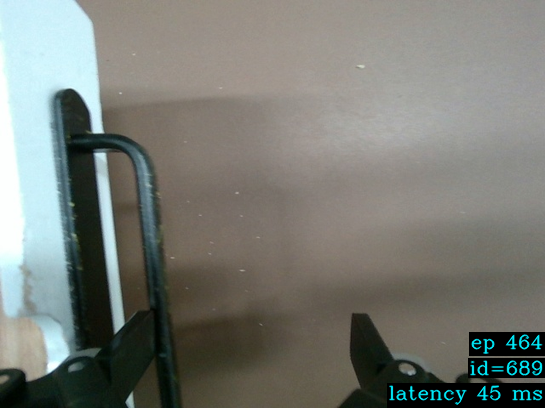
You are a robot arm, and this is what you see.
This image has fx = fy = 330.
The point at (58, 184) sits 14.7 cm from the camera.
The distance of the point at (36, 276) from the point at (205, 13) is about 26.6 cm.
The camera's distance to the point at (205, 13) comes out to 29.7 cm.
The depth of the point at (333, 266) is 30.8 cm.
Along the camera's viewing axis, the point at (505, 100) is 31.5 cm out.
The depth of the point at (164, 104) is 29.6 cm.
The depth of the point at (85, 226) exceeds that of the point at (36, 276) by 2.6 cm.
